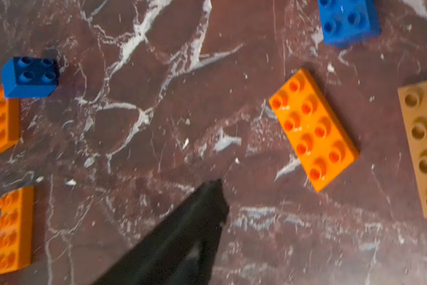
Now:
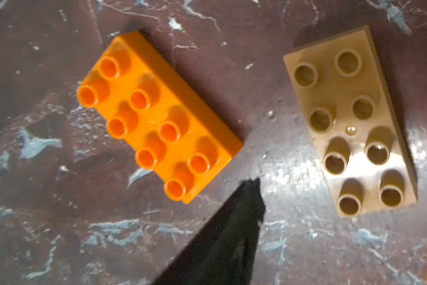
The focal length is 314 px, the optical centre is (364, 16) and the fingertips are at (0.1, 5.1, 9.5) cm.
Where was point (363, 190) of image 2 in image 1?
out of view
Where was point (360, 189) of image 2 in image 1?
out of view
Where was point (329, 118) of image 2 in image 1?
[424, 132]
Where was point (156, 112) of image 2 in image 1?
[313, 118]
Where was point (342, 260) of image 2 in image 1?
[421, 271]
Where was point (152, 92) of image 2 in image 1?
[314, 104]
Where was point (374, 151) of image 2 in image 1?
out of view
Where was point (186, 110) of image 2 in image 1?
[330, 120]
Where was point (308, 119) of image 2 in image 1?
[410, 131]
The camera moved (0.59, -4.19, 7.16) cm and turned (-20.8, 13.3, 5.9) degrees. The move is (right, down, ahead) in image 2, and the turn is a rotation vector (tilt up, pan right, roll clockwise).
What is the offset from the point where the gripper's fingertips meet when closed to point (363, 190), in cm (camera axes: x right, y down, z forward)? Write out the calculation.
In image 1: out of view, so can't triangulate
Depth by eye ≈ 11.7 cm
Right of the camera ≈ 0.0 cm
Down from the camera ≈ 6.0 cm
Offset = (right, down, depth) − fingertips = (0.0, 6.0, 11.7) − (0.1, 5.1, 9.5) = (-0.1, 0.9, 2.2) cm
If I closed now, would that point be between the fingertips? no
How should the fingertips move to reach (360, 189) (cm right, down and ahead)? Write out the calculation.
In image 1: out of view, so can't triangulate
Depth by eye ≈ 11.7 cm
Right of the camera ≈ -0.1 cm
Down from the camera ≈ 6.0 cm
Offset = (right, down, depth) − fingertips = (-0.1, 6.0, 11.7) − (0.1, 5.1, 9.5) = (-0.2, 0.9, 2.2) cm
If I closed now, would that point be between the fingertips? no
